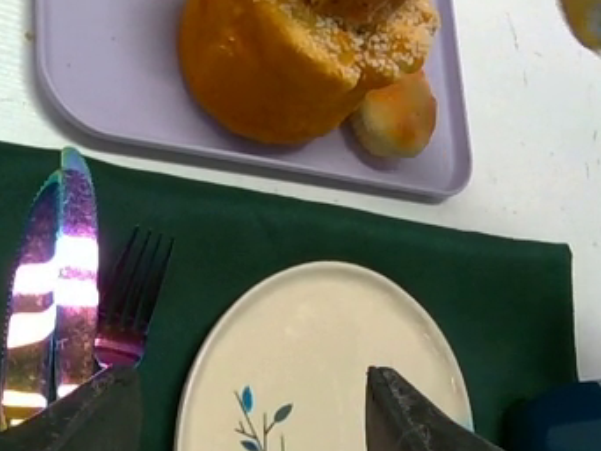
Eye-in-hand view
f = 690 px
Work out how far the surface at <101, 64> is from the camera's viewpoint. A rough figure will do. 14 inches.
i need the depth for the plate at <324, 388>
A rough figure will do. 15 inches.
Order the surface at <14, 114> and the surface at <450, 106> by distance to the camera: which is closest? The surface at <14, 114>.
